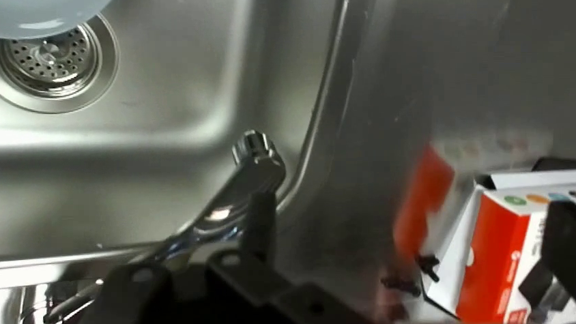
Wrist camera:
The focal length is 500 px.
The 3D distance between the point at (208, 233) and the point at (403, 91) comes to 36 cm.
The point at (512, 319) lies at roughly 59 cm from the camera.
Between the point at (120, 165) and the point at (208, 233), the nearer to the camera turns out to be the point at (208, 233).
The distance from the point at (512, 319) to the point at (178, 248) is 47 cm.
